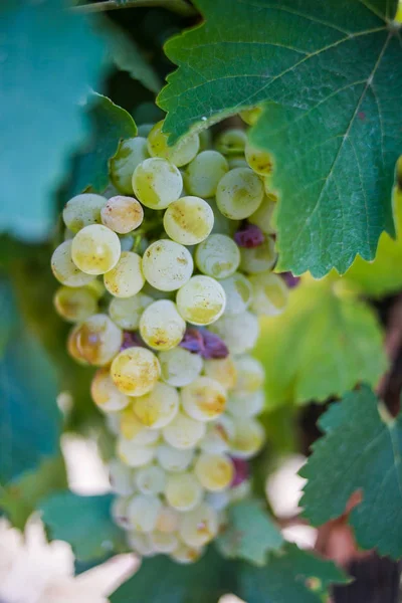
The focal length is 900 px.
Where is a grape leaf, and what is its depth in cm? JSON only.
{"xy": [228, 579], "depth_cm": 40.5}
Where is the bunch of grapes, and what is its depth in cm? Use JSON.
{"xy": [175, 327], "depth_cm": 29.4}
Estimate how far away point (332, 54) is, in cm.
29.8
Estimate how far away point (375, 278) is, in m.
0.445
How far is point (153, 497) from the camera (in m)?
0.359
